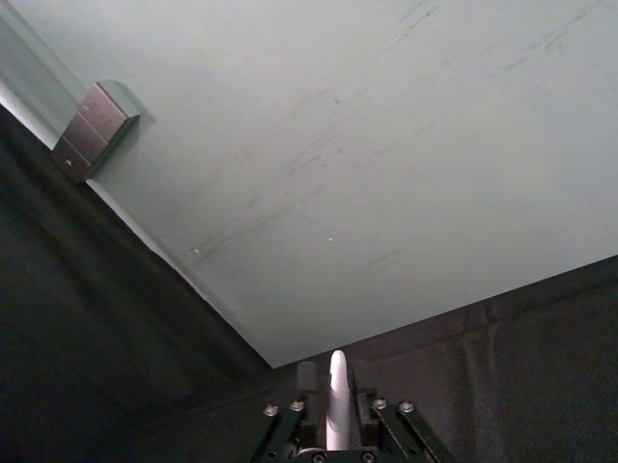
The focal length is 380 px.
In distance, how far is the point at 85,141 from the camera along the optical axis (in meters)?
0.813

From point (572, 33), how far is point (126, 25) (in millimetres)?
720

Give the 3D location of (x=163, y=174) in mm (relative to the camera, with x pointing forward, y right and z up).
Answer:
(841, -321, 129)

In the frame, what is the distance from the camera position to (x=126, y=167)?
0.865 meters

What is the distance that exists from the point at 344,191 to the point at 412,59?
0.839 feet

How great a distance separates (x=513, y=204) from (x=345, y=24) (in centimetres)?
40.3

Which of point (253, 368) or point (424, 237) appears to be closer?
point (424, 237)

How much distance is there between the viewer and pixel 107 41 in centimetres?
71.7

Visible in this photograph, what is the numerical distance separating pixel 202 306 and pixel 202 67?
0.568 meters

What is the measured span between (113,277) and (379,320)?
63.9 cm

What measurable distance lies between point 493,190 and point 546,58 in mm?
208

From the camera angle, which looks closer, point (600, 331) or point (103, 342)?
point (600, 331)

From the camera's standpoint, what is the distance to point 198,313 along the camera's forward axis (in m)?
0.963

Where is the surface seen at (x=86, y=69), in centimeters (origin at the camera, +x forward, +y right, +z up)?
(76.2, -44.9, 32.9)

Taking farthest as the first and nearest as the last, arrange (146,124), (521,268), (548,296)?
(146,124)
(521,268)
(548,296)

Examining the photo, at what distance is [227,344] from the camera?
98.8cm

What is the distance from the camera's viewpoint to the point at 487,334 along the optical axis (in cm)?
36.1

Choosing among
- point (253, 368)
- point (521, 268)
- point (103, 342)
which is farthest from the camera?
point (253, 368)

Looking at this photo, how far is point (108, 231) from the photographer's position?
2.988ft

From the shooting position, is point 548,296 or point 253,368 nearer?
point 548,296

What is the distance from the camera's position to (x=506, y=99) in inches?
22.33

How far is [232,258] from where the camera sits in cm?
90.7

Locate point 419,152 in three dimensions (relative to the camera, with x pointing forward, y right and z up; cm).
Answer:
(64.7, 18.9, 13.5)
